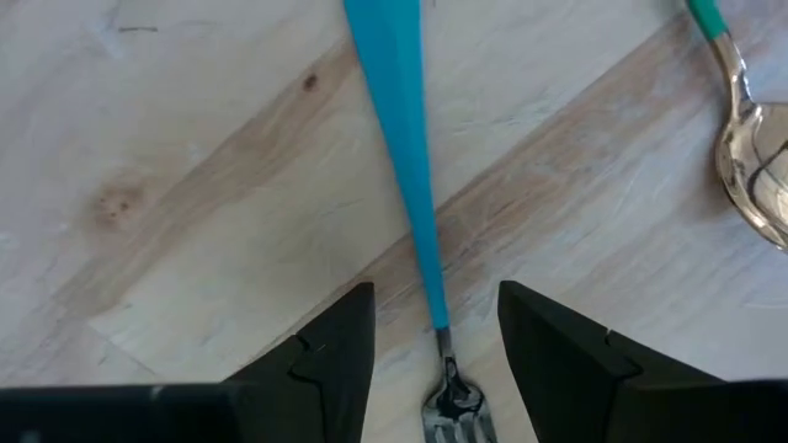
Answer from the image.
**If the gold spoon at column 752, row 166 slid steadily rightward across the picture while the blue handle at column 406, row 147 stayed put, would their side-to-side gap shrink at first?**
no

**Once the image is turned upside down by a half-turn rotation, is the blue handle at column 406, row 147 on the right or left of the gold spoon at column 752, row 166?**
right

